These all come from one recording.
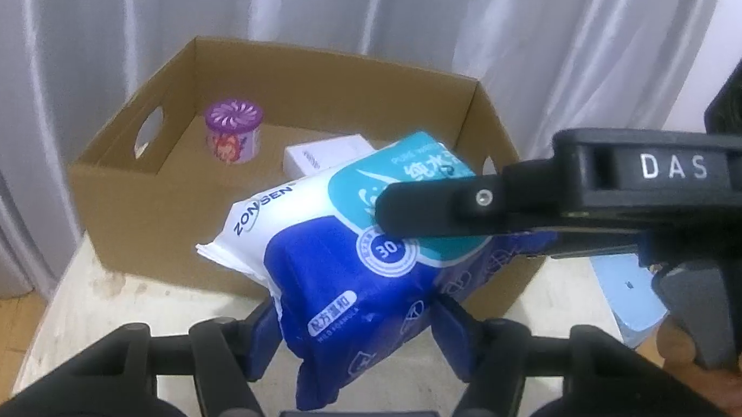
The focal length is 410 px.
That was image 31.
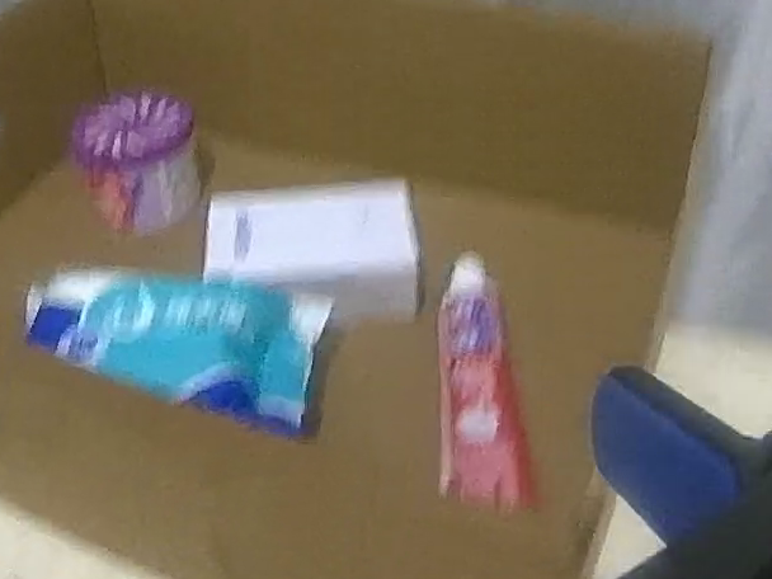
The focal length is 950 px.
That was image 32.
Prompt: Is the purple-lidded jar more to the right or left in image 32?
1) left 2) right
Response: 1

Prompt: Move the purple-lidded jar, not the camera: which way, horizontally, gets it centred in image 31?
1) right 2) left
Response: 1

